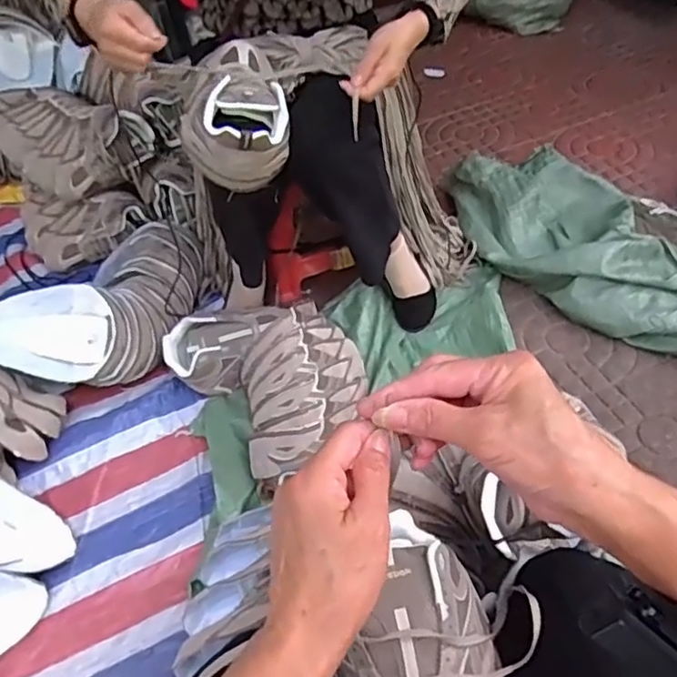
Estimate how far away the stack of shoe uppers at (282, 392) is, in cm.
109.3
